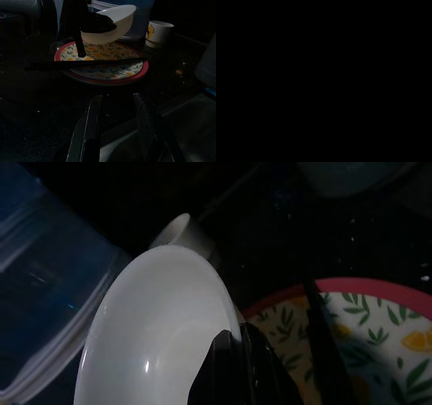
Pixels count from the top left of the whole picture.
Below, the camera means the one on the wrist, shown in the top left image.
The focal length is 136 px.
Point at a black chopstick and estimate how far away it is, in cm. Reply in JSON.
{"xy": [88, 62], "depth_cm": 27.3}
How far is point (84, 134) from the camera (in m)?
0.068
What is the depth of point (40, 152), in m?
0.153
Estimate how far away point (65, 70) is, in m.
0.256
